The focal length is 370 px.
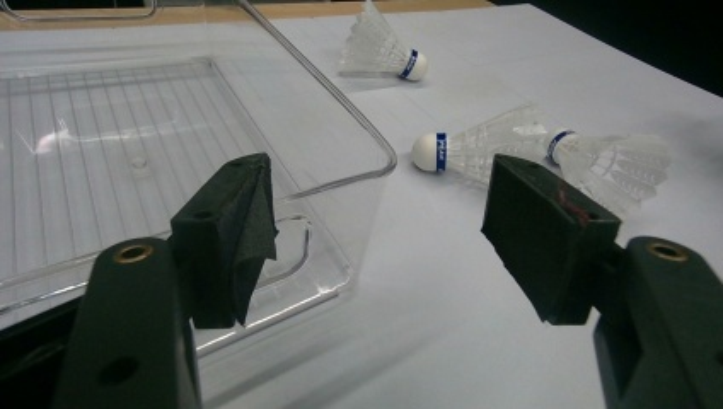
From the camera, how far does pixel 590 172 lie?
22.9cm

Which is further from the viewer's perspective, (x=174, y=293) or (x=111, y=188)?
(x=111, y=188)

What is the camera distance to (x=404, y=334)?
0.167 metres

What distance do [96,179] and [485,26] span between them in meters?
0.497

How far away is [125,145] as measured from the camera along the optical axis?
0.740ft

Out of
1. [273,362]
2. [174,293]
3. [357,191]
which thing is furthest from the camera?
[273,362]

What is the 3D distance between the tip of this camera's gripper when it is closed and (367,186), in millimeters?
18

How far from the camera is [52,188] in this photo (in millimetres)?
193

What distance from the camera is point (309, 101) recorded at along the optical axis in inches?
7.21

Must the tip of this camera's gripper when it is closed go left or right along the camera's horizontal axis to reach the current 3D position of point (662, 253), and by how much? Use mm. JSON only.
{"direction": "right", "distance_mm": 55}

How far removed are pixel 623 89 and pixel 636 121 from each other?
0.077 meters

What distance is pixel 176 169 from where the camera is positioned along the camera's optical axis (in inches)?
8.57

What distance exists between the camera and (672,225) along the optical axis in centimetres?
26.0

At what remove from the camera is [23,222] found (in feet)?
0.577

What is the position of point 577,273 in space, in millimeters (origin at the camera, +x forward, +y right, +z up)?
(78, 46, -15)

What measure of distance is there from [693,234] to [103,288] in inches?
13.32

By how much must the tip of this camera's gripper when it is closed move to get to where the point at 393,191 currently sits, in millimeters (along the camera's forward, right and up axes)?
(128, 15, 4)

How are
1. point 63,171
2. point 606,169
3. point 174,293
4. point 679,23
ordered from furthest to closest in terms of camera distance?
point 679,23 > point 606,169 > point 63,171 > point 174,293

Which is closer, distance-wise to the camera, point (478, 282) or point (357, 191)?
point (357, 191)

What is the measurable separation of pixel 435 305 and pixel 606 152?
144 millimetres

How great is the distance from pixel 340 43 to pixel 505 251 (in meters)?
0.342

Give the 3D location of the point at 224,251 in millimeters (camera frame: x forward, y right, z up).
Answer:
(76, -28, -10)

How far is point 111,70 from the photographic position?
28.1 cm

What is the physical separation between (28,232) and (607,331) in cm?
22.9

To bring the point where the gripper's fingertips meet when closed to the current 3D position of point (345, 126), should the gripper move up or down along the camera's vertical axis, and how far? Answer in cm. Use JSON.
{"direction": "up", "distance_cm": 2.8}

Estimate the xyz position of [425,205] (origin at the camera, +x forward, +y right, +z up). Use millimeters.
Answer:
(232, 40, 0)

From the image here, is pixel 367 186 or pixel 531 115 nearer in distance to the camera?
pixel 367 186
